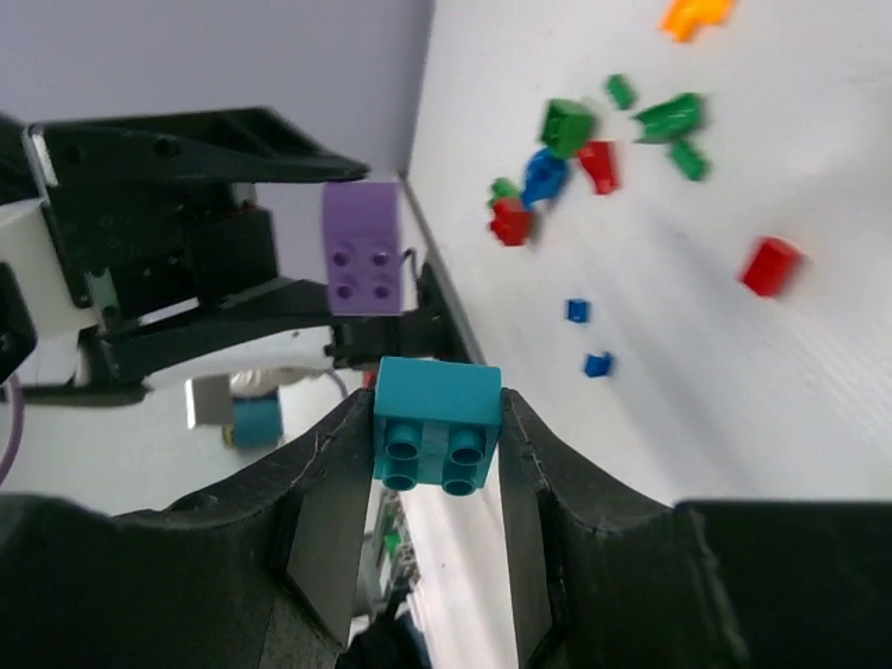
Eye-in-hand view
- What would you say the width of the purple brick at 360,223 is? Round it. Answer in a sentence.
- My estimate is 3 centimetres.
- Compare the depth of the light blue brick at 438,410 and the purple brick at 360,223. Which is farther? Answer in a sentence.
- I'd go with the purple brick.
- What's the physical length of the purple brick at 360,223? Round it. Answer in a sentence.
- It measures roughly 6 centimetres.
